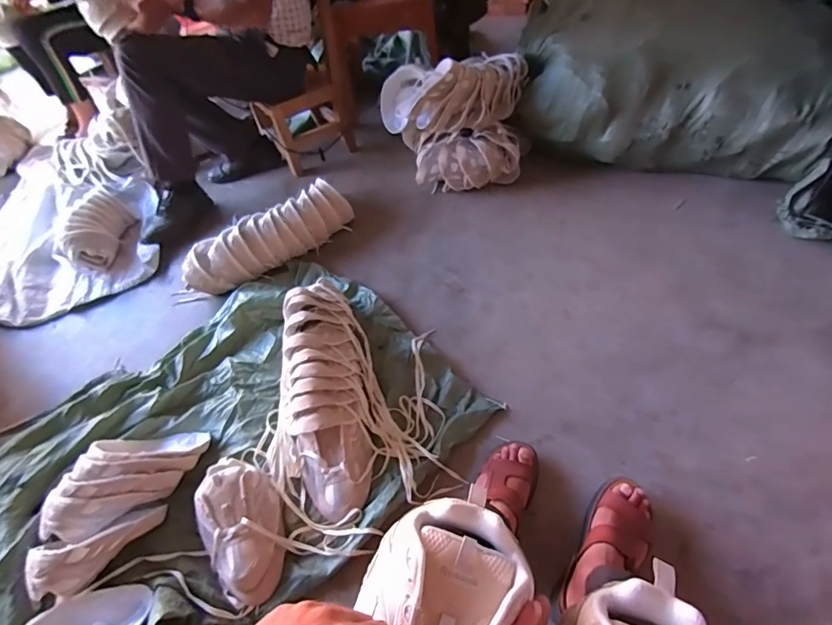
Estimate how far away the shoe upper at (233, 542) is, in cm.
85.3
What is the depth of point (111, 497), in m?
0.826
